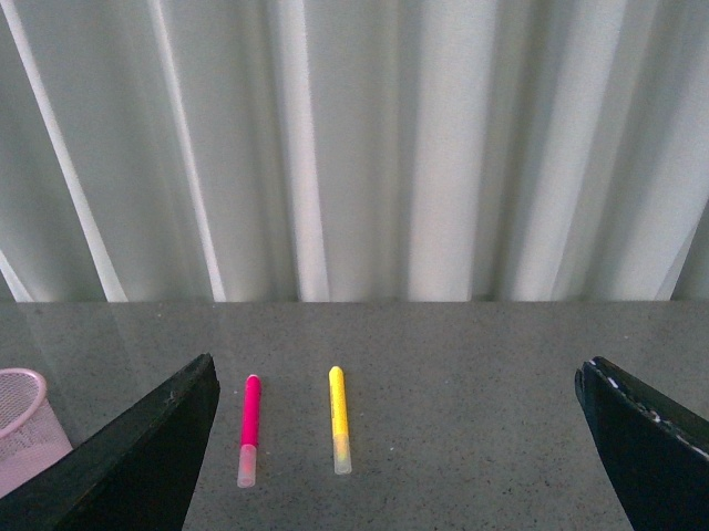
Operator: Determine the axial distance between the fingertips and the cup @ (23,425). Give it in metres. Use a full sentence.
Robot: Along the gripper's pointing direction, the cup @ (23,425) lies ahead of the fingertips by 0.155 m.
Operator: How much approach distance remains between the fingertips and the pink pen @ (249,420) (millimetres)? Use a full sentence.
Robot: Along the tool axis, the pink pen @ (249,420) sits beyond the tool tip by 230 mm.
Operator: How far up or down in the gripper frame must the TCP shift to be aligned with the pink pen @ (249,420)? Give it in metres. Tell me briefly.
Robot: Move 0.282 m down.
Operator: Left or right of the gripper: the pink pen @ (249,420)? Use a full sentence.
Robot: Relative to the end effector, the pink pen @ (249,420) falls on the left.
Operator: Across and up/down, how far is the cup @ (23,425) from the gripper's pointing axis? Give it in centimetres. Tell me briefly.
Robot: It's 26.4 cm left and 20.3 cm down.
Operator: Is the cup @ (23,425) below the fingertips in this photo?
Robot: Yes.
